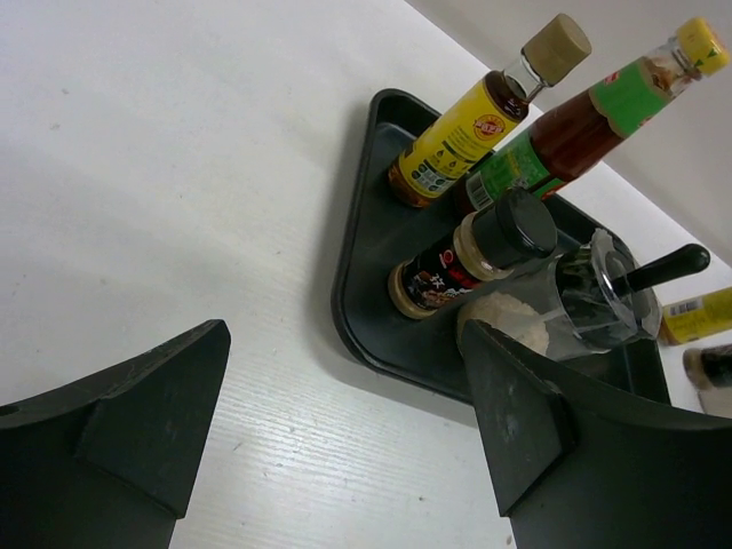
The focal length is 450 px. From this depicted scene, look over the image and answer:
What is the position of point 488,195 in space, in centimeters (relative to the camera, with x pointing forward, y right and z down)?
(34.9, 10.3, -6.7)

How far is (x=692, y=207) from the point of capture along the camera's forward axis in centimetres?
66.1

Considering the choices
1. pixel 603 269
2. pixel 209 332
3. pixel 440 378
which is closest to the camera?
pixel 209 332

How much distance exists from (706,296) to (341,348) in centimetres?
41.4

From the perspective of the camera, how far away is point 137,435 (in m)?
0.091

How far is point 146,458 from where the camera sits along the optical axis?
0.311ft

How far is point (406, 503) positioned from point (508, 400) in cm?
17.1

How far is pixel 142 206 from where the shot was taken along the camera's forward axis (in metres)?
0.233

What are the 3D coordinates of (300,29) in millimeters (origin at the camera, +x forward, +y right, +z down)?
(362, -47, -206)

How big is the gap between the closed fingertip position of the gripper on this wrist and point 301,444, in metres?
0.106

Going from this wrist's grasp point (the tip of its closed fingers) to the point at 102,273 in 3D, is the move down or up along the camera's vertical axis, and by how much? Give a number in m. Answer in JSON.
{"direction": "up", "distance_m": 0.020}

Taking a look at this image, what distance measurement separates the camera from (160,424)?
0.333 feet

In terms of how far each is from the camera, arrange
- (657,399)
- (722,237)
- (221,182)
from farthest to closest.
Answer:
(722,237) > (657,399) > (221,182)

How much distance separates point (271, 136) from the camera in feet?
0.984

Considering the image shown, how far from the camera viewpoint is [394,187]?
1.106 feet

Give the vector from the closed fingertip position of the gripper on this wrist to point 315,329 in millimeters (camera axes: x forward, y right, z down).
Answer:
(109, -20, 12)

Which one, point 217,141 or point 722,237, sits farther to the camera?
point 722,237

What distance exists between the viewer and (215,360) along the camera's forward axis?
139mm

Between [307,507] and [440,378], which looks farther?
[440,378]

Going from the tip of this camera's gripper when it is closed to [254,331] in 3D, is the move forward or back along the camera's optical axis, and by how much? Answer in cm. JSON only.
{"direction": "forward", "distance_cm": 8.9}

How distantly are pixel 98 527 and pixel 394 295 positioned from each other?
0.228 meters

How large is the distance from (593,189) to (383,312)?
1.300 feet

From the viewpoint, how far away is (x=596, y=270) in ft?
0.775

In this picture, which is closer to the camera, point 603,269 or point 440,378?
point 603,269

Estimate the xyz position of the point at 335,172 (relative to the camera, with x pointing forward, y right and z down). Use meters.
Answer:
(0.318, -0.016, -0.078)

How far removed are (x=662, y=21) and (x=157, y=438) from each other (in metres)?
0.605

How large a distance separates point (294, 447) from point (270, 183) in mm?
159
